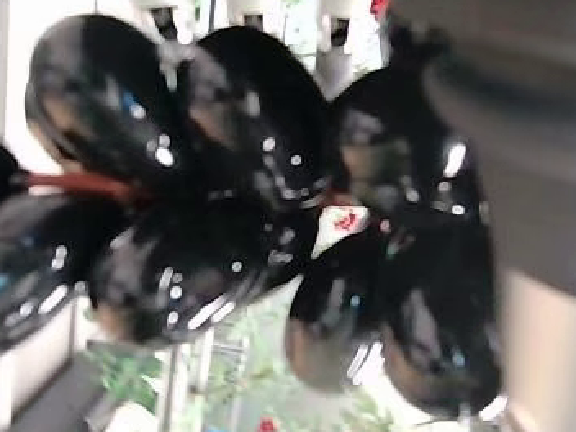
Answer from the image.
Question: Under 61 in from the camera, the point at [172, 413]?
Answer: Yes.

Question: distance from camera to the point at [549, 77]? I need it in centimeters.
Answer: 5.2 cm.

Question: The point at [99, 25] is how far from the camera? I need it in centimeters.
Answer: 11.0 cm.

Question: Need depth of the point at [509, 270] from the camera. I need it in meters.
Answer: 0.067 m.

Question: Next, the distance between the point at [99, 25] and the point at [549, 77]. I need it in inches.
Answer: 3.6 in.

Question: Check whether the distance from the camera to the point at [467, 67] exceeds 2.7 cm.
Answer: Yes.

